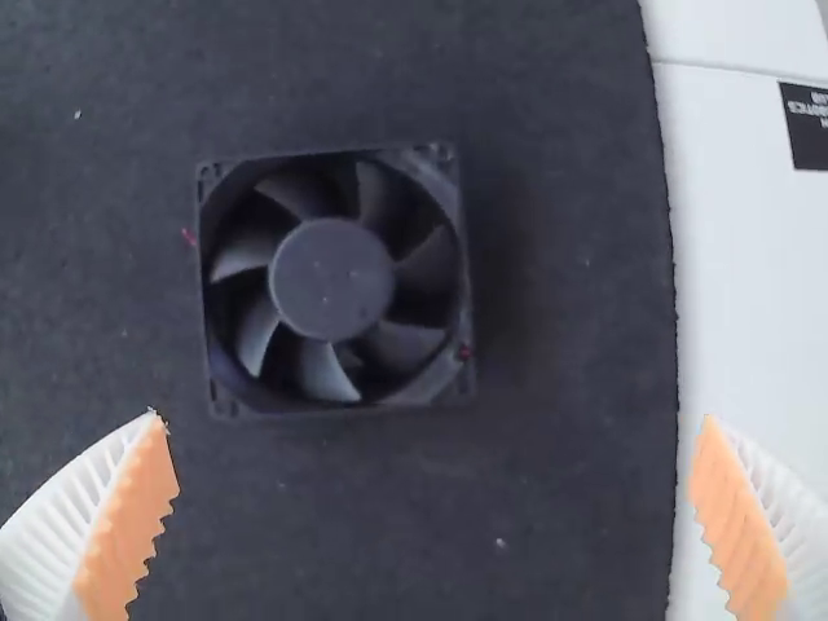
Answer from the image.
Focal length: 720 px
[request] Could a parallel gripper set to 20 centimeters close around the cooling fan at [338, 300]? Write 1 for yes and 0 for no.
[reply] 1
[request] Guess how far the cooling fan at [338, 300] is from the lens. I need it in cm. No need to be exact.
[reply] 24
